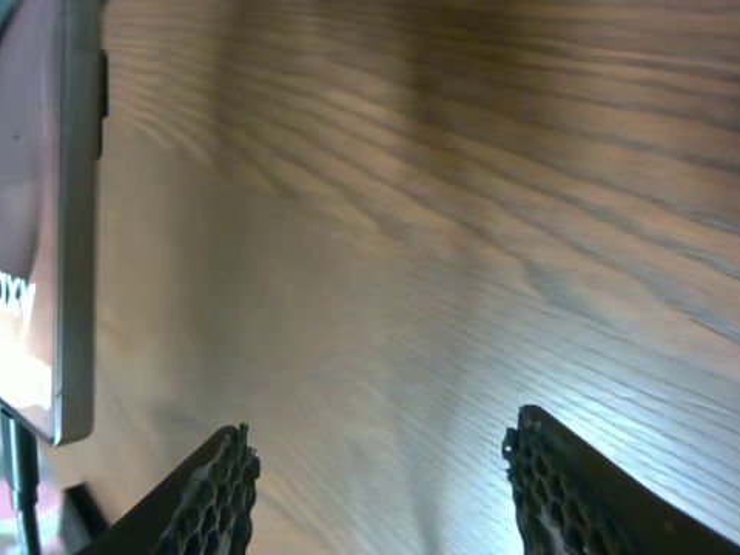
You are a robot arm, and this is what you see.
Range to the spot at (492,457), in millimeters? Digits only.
211
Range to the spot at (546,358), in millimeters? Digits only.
195
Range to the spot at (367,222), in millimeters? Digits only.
255
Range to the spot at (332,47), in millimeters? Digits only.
268
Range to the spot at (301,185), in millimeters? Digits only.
288
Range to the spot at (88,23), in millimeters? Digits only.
106
